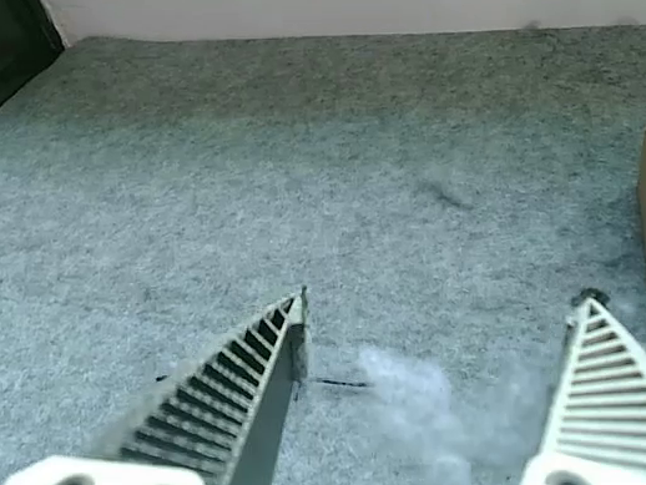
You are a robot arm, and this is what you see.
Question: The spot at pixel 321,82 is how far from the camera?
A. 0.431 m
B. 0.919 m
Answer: A.

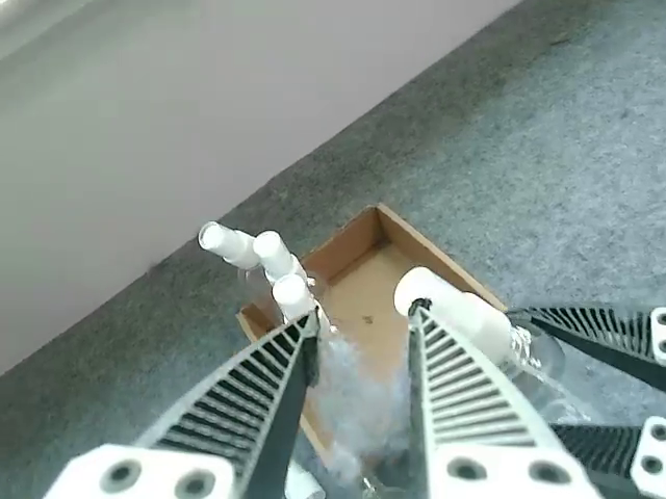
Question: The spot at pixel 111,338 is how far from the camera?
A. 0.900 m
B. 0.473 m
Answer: B.

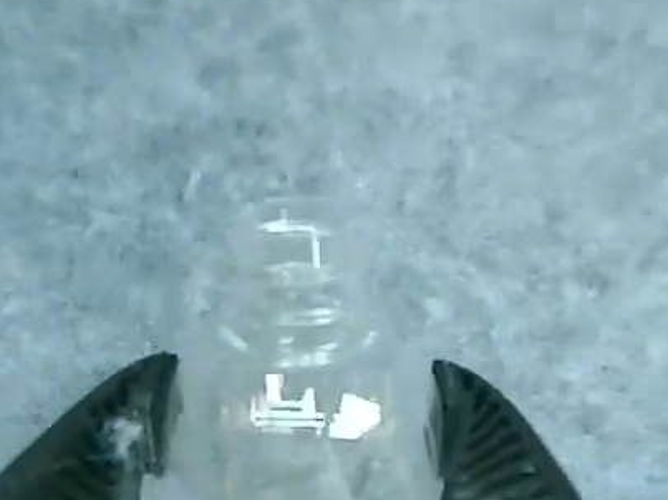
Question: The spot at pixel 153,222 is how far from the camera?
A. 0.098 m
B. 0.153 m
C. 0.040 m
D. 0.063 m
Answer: B.

